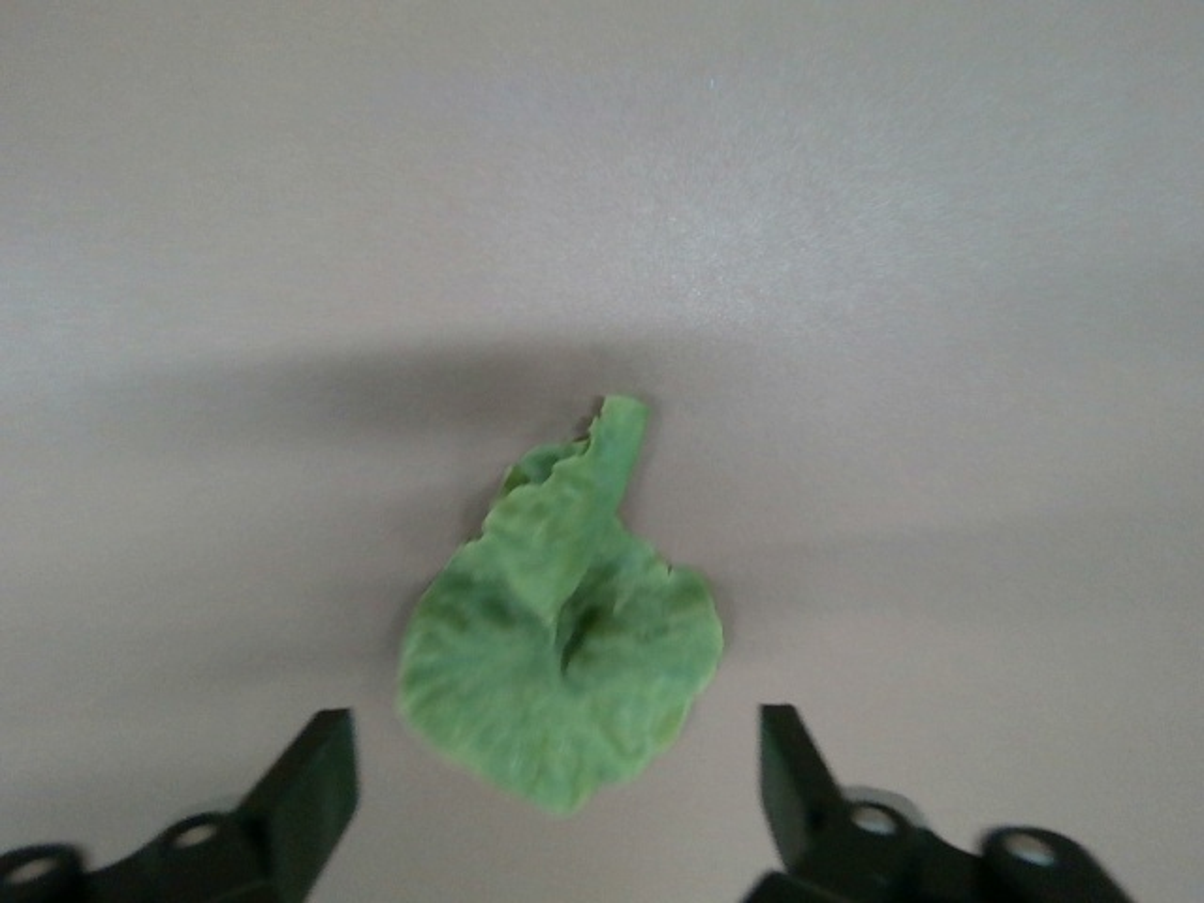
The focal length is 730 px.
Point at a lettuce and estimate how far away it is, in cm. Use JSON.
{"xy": [561, 649], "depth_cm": 22.5}
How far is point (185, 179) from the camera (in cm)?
19.8
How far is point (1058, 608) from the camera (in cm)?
22.1
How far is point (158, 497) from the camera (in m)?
0.216
